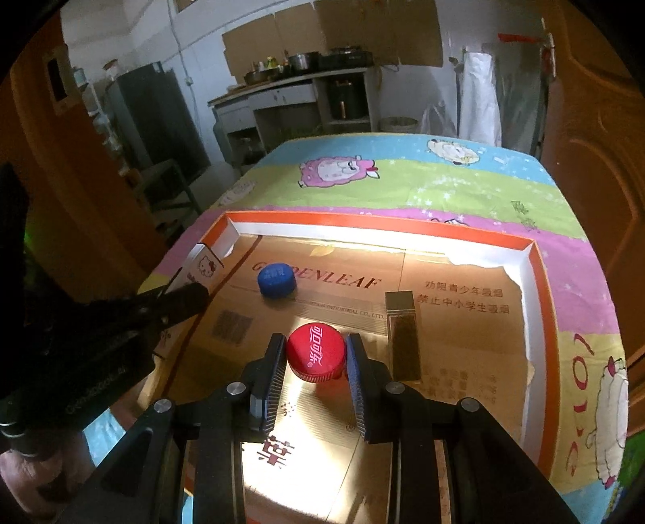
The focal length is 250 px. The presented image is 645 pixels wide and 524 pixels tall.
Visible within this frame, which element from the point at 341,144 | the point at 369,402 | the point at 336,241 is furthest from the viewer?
the point at 341,144

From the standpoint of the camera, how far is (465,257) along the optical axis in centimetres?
17.9

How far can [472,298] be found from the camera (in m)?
0.157

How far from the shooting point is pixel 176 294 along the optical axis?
0.419 ft

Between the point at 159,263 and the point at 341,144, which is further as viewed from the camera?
the point at 341,144

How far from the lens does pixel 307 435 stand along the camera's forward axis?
125mm

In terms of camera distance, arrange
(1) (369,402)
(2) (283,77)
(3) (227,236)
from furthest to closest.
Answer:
(2) (283,77) → (3) (227,236) → (1) (369,402)

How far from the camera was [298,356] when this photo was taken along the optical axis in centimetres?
11.3

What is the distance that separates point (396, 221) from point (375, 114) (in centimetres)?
157.4

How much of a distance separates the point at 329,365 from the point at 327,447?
57 millimetres

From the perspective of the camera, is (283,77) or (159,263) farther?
(283,77)

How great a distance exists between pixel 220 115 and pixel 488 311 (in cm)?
207.7

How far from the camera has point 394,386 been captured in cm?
7.8

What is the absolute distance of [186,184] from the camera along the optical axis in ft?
4.528

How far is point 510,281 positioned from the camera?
15.5 centimetres

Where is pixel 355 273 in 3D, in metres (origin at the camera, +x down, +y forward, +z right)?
(-0.003, 0.198, 0.030)

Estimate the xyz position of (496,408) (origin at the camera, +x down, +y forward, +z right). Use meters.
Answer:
(0.080, 0.105, 0.107)

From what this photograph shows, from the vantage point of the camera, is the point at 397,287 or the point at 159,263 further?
the point at 159,263

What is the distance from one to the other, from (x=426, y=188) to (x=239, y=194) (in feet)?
0.865

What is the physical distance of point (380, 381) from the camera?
85 mm

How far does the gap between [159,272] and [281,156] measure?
0.306 m

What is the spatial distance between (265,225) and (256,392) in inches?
7.63

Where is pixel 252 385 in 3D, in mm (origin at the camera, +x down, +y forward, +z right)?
(39, 81, -23)
